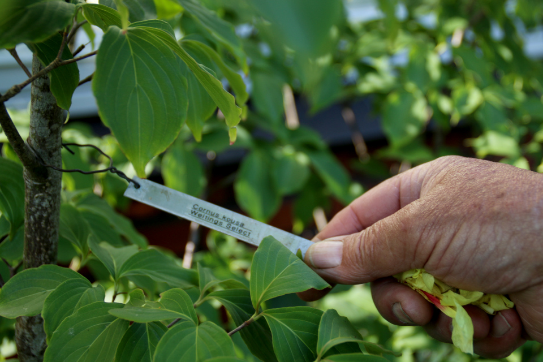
In the real world, how wide is the green leaf at (139,92) in inches? Digits only.
Answer:
1.7
the yellow petal at (462,330), width
Measure in inches. Digits only.
Answer:
0.4
Determine the length of the green leaf at (139,92). Measure in inches. Digits only.
Answer:
2.8
